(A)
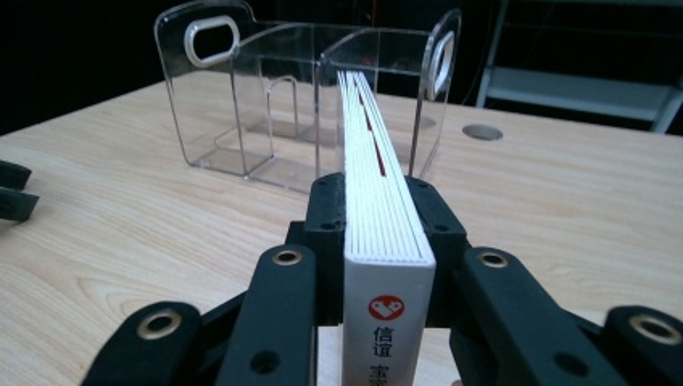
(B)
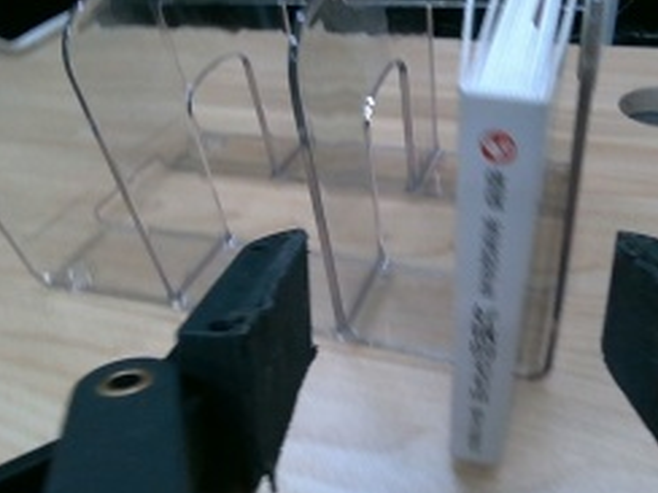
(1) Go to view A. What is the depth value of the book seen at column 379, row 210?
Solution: approx. 0.081m
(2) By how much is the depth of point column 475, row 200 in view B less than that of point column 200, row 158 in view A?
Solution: 0.264m
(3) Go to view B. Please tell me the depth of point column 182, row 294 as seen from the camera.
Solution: approx. 0.267m
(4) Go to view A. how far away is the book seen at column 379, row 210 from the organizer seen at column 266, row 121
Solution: approx. 0.290m
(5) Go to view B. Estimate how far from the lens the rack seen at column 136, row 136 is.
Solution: approx. 0.227m
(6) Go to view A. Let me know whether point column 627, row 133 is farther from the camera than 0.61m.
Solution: no
